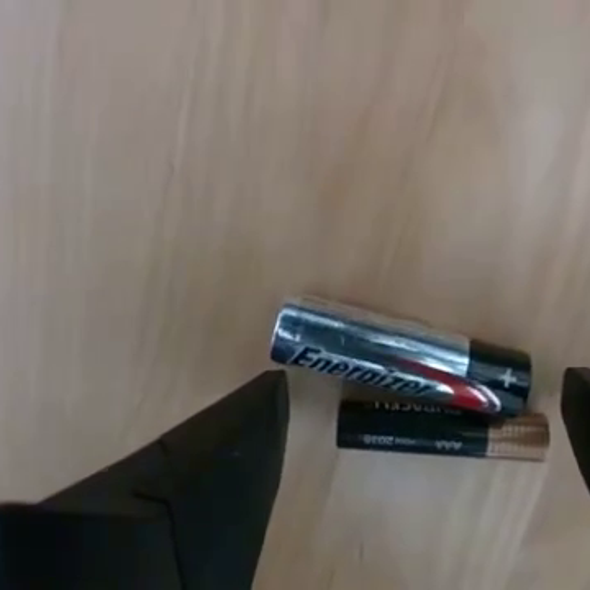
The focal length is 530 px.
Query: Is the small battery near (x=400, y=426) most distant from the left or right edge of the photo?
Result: left
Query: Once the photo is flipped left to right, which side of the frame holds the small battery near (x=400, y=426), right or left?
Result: left
